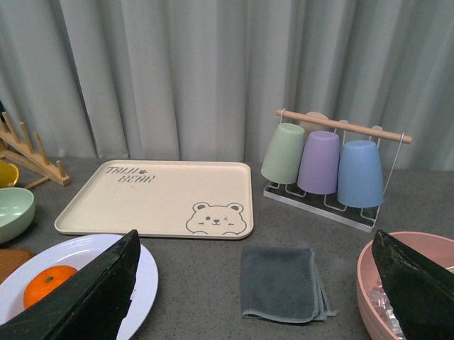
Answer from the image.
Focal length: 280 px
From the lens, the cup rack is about 59.1 cm away.
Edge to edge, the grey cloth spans 12.4 cm.
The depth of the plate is 40.5 cm.
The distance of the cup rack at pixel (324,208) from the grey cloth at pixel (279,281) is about 22.4 cm.
